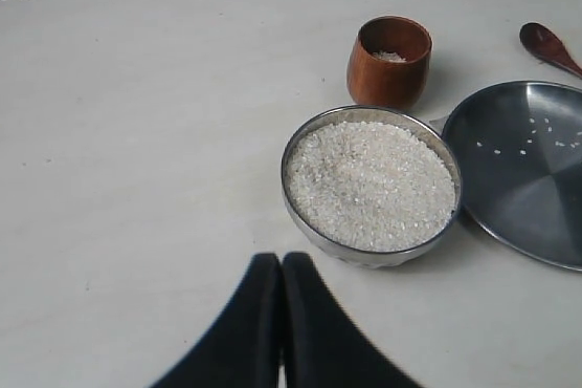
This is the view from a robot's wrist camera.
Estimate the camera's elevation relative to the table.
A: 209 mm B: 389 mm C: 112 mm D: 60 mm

B: 389 mm

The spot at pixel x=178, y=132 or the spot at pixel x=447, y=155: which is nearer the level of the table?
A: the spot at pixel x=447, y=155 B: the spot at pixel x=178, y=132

B: the spot at pixel x=178, y=132

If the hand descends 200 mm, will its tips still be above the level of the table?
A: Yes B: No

A: Yes

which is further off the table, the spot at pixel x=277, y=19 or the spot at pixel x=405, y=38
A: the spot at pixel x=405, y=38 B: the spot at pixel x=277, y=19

A: the spot at pixel x=405, y=38

